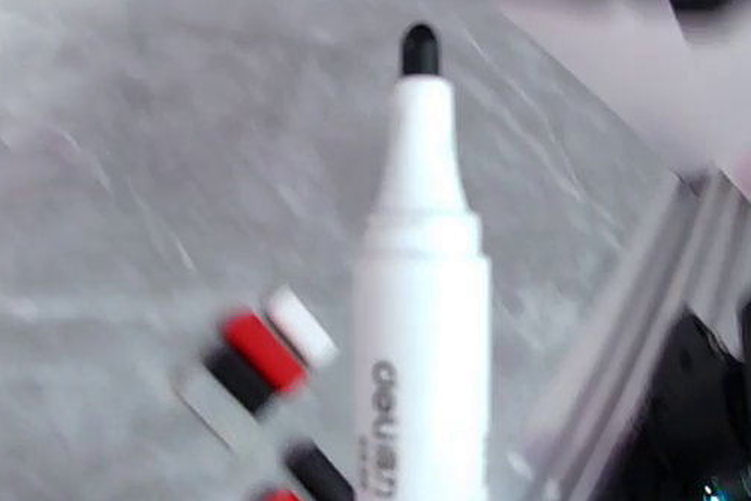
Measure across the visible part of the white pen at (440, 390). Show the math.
True size ~ 1.3 cm
Edges: (357, 390), (489, 390)
Size in pixels = 489 - 357 = 132 px
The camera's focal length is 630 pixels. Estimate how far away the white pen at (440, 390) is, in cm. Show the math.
Distance from the camera = focal length * true size / size in pixels = 630 * 1.3 / 132 = 6.2 cm
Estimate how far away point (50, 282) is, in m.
0.233
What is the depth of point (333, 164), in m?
0.330
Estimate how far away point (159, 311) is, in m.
0.252
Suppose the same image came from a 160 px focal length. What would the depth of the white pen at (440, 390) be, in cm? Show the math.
Distance from the camera = focal length * true size / size in pixels = 160 * 1.3 / 132 = 1.6 cm
